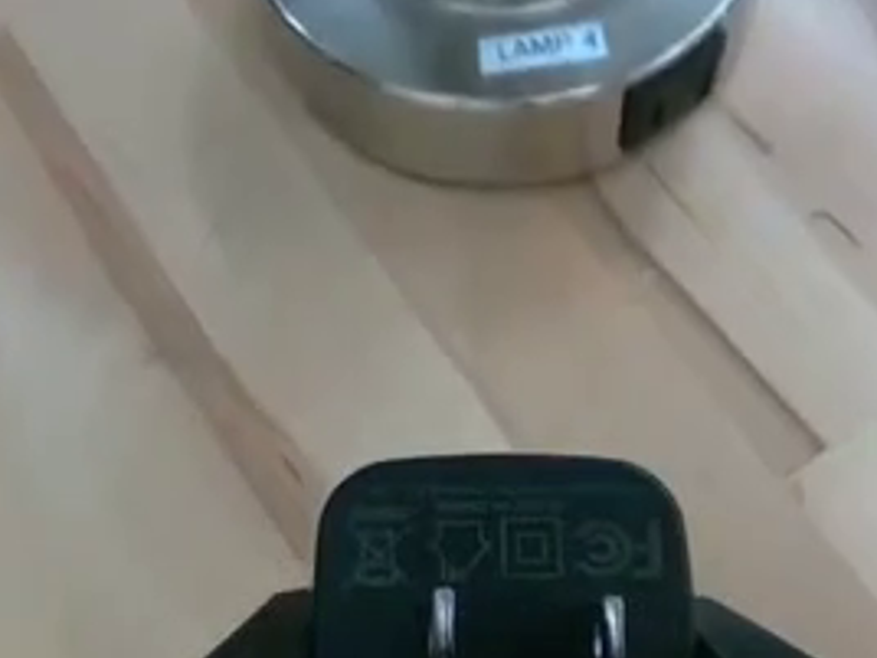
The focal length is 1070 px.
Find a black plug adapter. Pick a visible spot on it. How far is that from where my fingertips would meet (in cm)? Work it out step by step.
Where the fingertips would meet: at (512, 654), depth: about 10.9 cm
Black plug adapter: at (495, 649), depth: about 8.8 cm
Forward = object depth - fingertip depth = 8.8 - 10.9 = -2.1 cm
Right of the fingertips: about -0.3 cm
Down from the fingertips: about -0.4 cm
Straight-line distance = sqrt(forward^2 + right^2 + down^2) = sqrt((-2.1)^2 + (-0.3)^2 + (-0.4)^2) = 2.2 cm
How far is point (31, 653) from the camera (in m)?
0.238
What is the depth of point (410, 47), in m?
0.239
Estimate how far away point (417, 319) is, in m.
0.255
